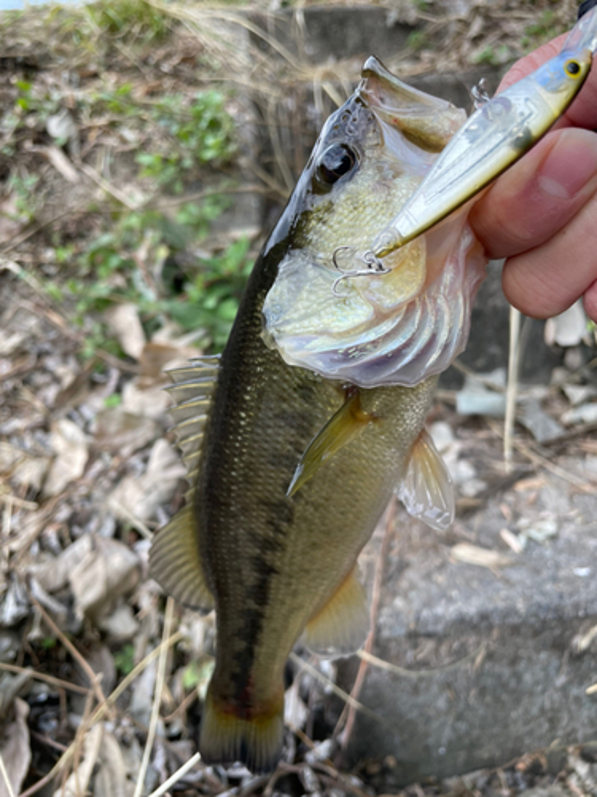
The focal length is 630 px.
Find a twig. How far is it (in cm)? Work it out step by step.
Pixel: (511, 386)
Opposite edges: (507, 472), (515, 308)
Span in pixels = sqrt((515 - 507)^2 + (472 - 308)^2) = 164 px
Real span ≈ 11.0 cm
Distance from the camera = focal length * real span / span in pixels = 630 * 11.0 / 164 = 42.3 cm
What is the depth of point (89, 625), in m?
0.39
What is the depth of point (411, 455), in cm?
24.2
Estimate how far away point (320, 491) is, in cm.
23.3
